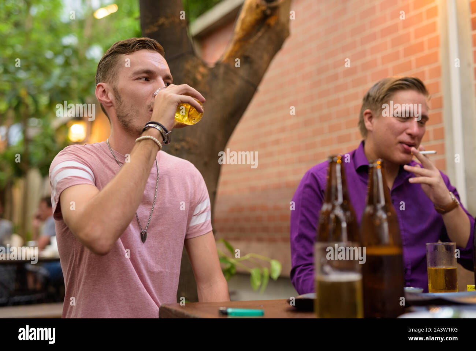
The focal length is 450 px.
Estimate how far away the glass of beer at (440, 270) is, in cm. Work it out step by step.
Endpoints: (441, 242), (443, 292)
True size ≈ 15.5 cm
Size in pixels = √((443 − 441)² + (292 − 242)²) = 50 px
Distance from the camera = focal length × true size ÷ size in pixels = 450 × 15.5 ÷ 50 = 139.5 cm
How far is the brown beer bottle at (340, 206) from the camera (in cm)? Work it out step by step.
Endpoints: (340, 155), (337, 242)
True size ≈ 16.8 cm
Size in pixels = √((340 − 337)² + (242 − 155)²) = 87 px
Distance from the camera = focal length × true size ÷ size in pixels = 450 × 16.8 ÷ 87 = 86.9 cm
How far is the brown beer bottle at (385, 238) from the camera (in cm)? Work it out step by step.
Endpoints: (378, 159), (384, 317)
True size ≈ 31.2 cm
Size in pixels = √((384 − 378)² + (317 − 159)²) = 158 px
Distance from the camera = focal length × true size ÷ size in pixels = 450 × 31.2 ÷ 158 = 88.9 cm
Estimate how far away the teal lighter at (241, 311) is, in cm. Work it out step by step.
Endpoints: (218, 311), (264, 313)
True size ≈ 9.4 cm
Size in pixels = √((264 − 218)² + (313 − 311)²) = 46 px
Distance from the camera = focal length × true size ÷ size in pixels = 450 × 9.4 ÷ 46 = 92.0 cm
